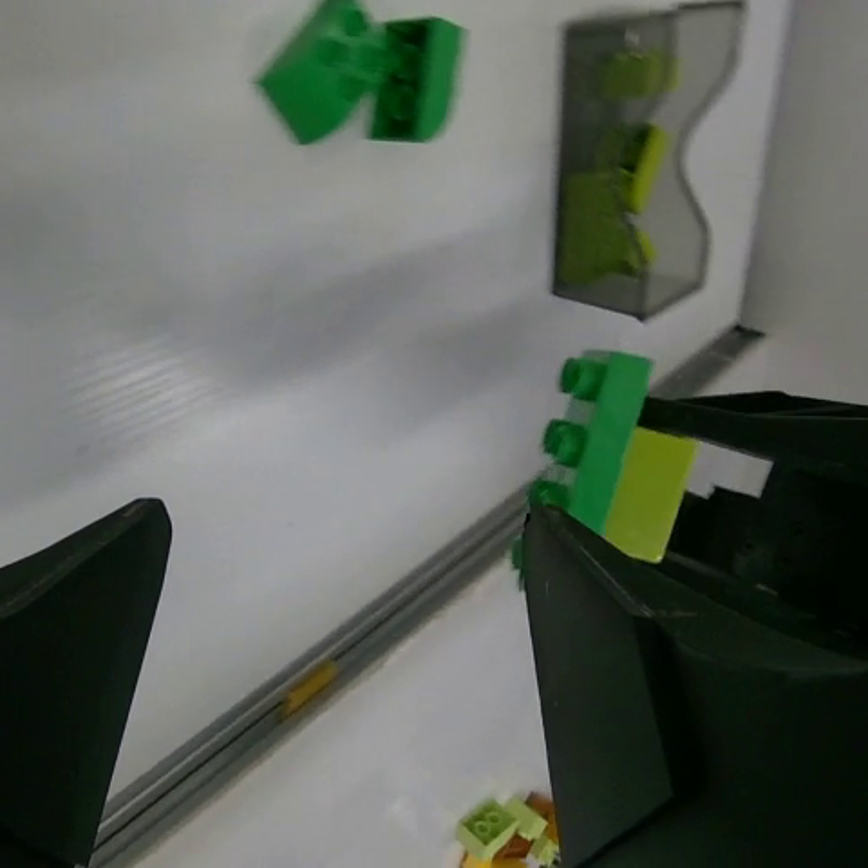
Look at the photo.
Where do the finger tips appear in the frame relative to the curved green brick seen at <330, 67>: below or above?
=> Below
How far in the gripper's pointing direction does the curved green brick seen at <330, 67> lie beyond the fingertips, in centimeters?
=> Around 19.6 cm
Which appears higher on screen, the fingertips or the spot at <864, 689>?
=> The fingertips
